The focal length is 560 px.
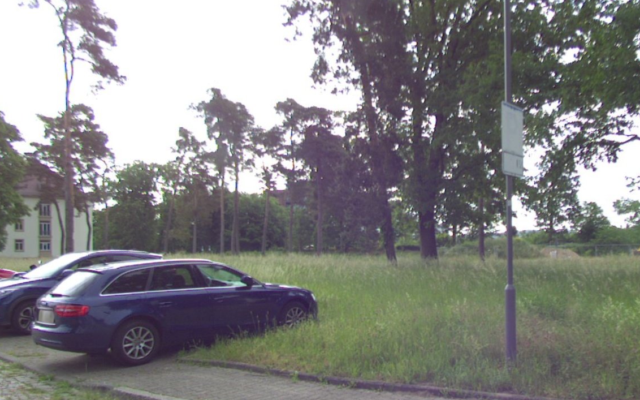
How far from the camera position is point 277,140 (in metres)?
73.6

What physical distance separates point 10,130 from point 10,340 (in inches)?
2671

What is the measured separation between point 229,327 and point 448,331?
2.97 m

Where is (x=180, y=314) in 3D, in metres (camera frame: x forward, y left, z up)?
(8.48, 2.04, -1.66)

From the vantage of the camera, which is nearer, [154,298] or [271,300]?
[154,298]

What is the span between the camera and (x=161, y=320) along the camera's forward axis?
8.25 metres

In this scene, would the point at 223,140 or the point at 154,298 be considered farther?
the point at 223,140

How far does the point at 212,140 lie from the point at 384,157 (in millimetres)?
41333

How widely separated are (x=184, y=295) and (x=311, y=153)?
59.0 metres

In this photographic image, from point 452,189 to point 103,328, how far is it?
2687 cm

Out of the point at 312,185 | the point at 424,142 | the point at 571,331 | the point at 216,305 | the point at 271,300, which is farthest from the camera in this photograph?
the point at 312,185

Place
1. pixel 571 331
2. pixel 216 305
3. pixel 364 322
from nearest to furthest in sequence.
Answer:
1. pixel 571 331
2. pixel 364 322
3. pixel 216 305

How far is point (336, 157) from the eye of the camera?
214ft

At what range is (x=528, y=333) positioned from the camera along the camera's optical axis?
612 centimetres

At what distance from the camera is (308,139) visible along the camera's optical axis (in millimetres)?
74980

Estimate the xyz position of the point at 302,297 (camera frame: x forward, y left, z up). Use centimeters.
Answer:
(999, 29, -169)

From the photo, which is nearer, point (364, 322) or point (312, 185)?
point (364, 322)

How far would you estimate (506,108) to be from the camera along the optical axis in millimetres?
5865

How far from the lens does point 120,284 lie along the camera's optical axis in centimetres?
808

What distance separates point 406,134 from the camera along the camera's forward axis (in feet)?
111

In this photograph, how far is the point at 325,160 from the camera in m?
69.2

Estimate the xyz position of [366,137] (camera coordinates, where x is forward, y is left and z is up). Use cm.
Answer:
(2899, -242, 306)

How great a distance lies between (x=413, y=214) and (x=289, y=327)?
24.1 metres
